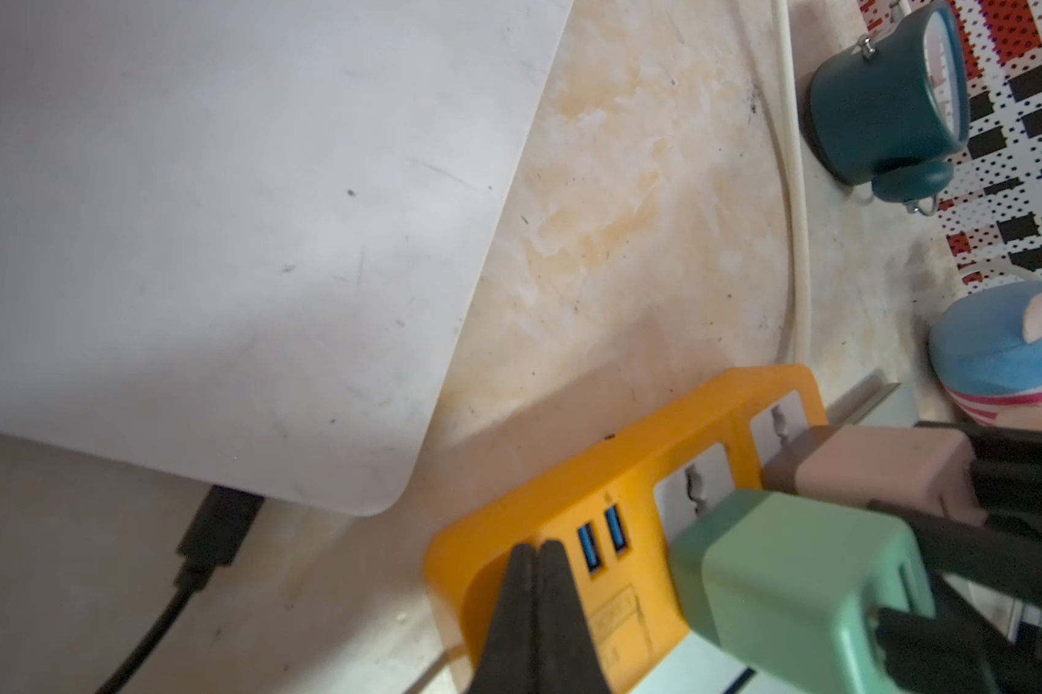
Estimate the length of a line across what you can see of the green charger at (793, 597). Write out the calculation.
True size: about 4.3 cm
Opposite edges: (760, 670), (837, 505)
Size in the image = sqrt((837 - 760)^2 + (670 - 505)^2) = 182 px
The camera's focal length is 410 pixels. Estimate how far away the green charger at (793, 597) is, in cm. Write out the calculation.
Depth = focal length * true size / size in the image = 410 * 4.3 / 182 = 9.7 cm
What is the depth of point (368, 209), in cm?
10.7
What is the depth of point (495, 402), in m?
0.133
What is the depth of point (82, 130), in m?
0.083
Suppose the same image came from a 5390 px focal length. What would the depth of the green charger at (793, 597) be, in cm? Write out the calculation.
Depth = focal length * true size / size in the image = 5390 * 4.3 / 182 = 127.3 cm
